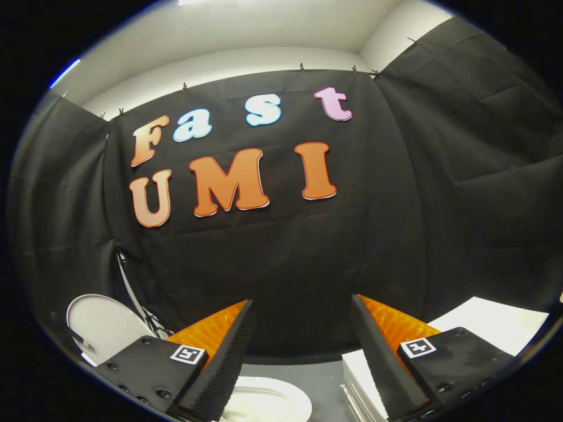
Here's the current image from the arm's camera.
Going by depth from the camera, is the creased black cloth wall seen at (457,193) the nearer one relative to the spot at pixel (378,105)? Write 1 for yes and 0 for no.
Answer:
1
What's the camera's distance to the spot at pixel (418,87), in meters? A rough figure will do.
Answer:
about 0.69 m
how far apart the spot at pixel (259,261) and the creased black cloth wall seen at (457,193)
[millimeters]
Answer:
about 1041 mm
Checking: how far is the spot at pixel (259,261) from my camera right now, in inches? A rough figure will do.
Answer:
about 39 in
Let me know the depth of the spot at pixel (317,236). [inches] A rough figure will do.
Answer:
about 38 in
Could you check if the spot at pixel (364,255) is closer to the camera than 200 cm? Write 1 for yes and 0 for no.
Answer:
1
